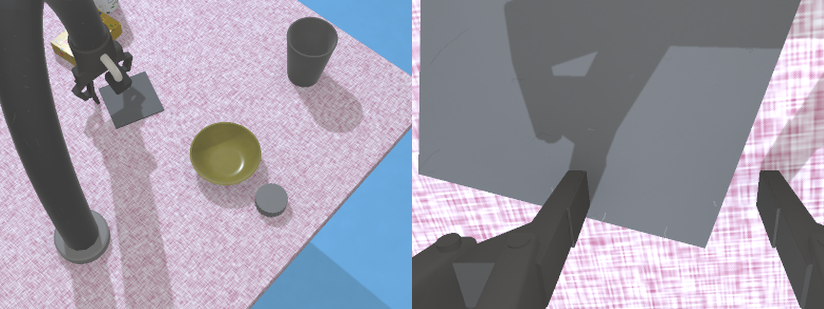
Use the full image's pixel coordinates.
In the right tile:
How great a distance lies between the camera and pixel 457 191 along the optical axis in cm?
13.0

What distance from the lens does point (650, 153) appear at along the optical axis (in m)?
0.11

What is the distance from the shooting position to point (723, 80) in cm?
9.5

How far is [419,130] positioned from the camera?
0.12 m

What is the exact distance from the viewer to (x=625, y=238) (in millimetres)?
126

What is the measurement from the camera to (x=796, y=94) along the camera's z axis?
3.79 inches

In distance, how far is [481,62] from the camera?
0.348ft
